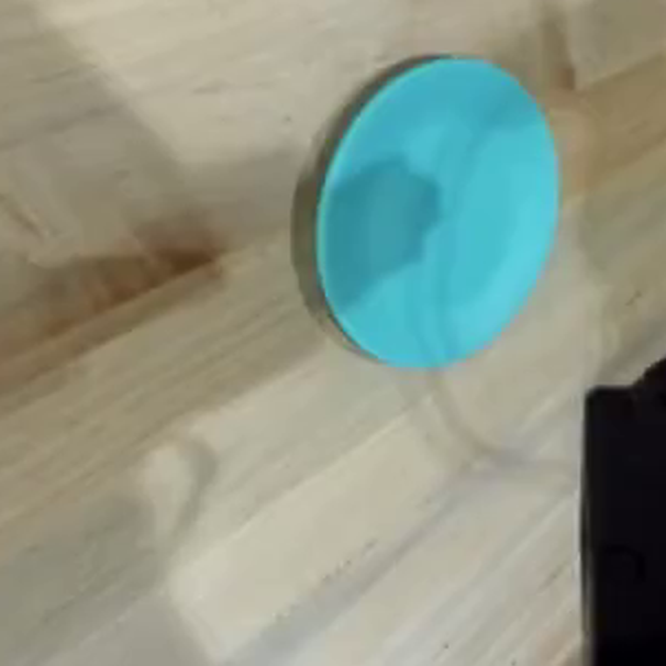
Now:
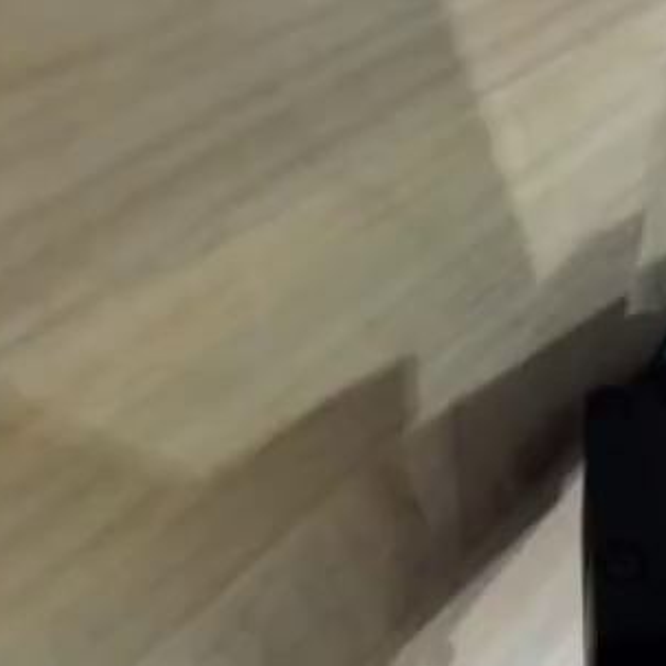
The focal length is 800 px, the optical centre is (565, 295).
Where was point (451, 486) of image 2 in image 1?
[77, 232]
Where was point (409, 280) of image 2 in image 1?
out of view
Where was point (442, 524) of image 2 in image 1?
[78, 262]
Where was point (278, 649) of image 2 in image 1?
out of view
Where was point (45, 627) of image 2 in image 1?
out of view
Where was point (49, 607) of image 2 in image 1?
out of view
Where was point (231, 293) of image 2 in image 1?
out of view
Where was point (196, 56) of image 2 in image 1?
out of view
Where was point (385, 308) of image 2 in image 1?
out of view
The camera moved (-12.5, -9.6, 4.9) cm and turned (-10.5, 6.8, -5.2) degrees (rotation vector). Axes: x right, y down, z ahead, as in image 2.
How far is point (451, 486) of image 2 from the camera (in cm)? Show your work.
Same point in image 1: (77, 232)
Lens distortion: small
Without the rotation = (77, 232) rotated by (10.5, -6.8, 5.2) degrees = (-71, 13)
Shift in x = -71 - 451 = -522 px
Pixels from centre = -71 - 565 = -636 px
Depth = (focal length * move right - pixels from centre * move ahead) / shift = (800 * (-12.5) - (-636) * 4.9) / (-522) = (-10000 - (-3116.4)) / (-522) = -6883.6 / (-522) = 13.2 cm
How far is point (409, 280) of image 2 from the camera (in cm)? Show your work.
Same point in image 1: out of view, so can't triangulate
Depth ~ 9.8 cm
